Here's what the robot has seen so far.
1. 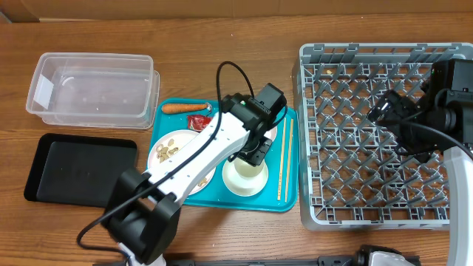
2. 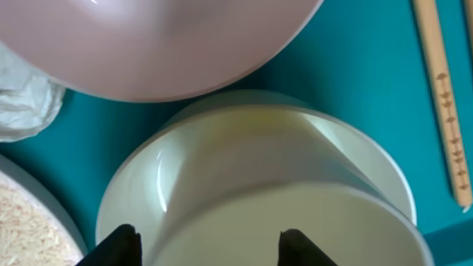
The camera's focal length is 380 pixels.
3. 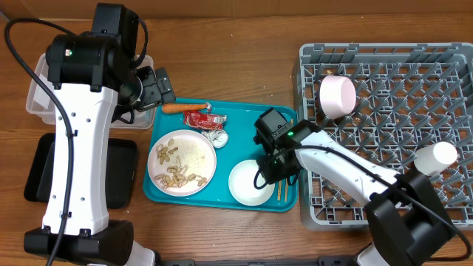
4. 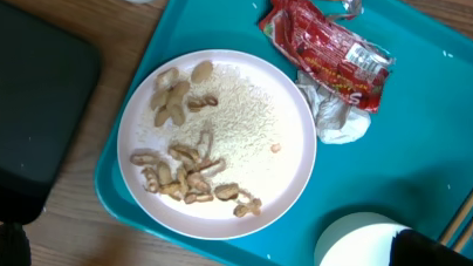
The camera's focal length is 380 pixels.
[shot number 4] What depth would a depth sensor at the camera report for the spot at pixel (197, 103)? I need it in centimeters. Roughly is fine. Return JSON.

{"value_cm": 35}

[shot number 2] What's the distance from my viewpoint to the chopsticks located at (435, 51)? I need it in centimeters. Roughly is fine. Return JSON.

{"value_cm": 16}

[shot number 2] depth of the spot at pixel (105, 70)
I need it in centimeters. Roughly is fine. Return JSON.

{"value_cm": 12}

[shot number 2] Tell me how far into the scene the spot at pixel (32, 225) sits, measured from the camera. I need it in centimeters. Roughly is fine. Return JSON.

{"value_cm": 19}

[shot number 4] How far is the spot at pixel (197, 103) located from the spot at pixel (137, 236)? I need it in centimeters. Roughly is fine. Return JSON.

{"value_cm": 16}

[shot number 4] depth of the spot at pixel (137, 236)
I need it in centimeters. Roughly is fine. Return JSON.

{"value_cm": 40}

